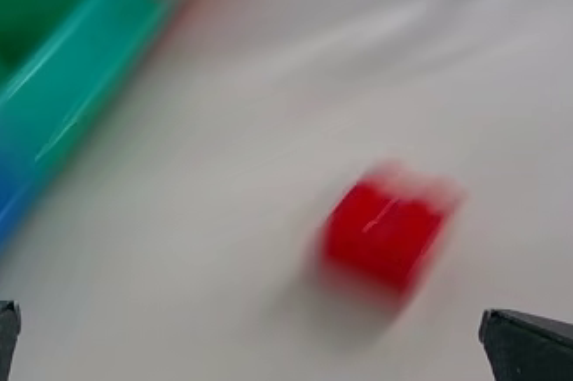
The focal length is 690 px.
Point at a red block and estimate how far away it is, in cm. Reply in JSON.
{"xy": [383, 229], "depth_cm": 21.4}
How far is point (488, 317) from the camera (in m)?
0.103
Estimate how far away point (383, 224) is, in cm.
21.5
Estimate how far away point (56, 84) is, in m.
0.243
